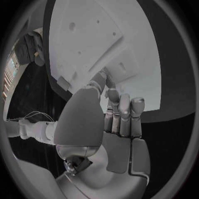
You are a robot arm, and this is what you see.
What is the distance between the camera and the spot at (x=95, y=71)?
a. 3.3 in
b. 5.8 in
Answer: b
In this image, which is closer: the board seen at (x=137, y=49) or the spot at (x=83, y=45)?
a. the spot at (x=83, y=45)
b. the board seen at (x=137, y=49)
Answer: b
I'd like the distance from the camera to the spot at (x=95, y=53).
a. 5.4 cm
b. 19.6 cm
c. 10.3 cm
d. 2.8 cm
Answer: c
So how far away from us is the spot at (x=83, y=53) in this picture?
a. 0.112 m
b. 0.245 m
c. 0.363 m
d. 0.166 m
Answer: a
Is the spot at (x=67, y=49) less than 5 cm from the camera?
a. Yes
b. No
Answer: b
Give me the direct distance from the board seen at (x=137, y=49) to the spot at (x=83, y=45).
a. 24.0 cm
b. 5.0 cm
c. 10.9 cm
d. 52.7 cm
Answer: c
